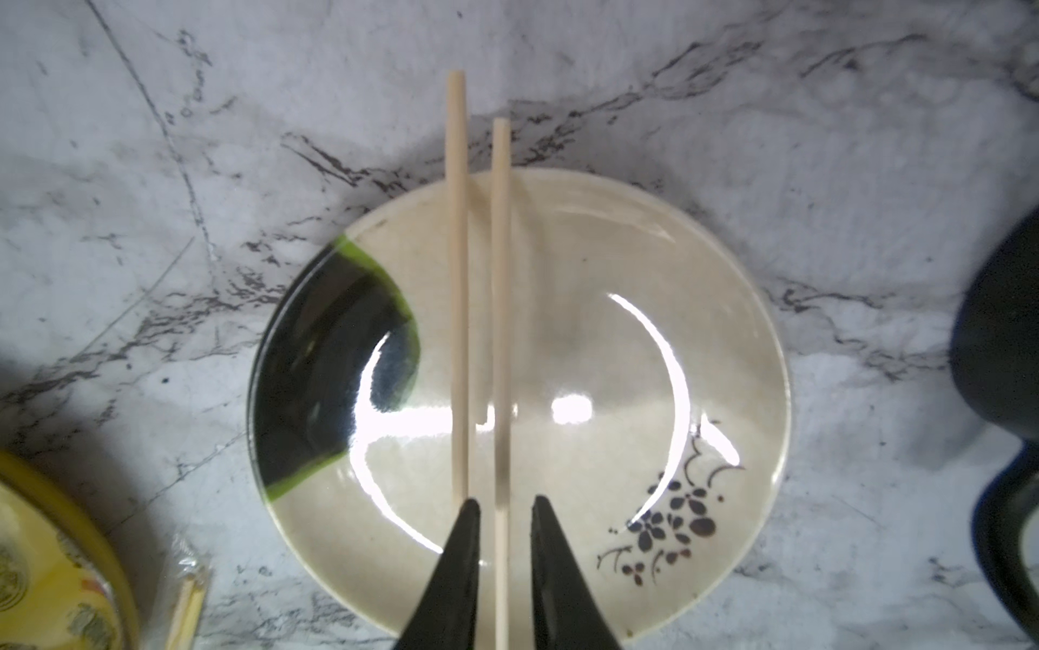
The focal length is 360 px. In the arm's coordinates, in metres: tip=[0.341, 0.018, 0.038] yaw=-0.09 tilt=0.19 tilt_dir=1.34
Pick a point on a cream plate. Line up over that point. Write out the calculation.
Cream plate: at (619, 270)
Going straight down, the gripper lands at: (506, 456)
Gap right in the image ≈ 0.031 m
Gap up in the image ≈ 0.059 m
Image right, in the arm's axes = (cos(yaw), sin(yaw)) = (cos(-0.09), sin(-0.09)) = (0.996, -0.090)
Image up, in the arm's axes = (-sin(yaw), cos(yaw)) = (0.090, 0.996)
Move = gap right × image right + gap up × image up = 0.031 × (0.996, -0.090) + 0.059 × (0.090, 0.996) = (0.036, 0.056) m
Goal = tip + move = (0.341, 0.018) + (0.036, 0.056) = (0.377, 0.074) m
Length of the move = √(0.036² + 0.056²) = 0.067 m
Lined up already (within 0.02 m)? 0.067 ≥ 0.02, so no
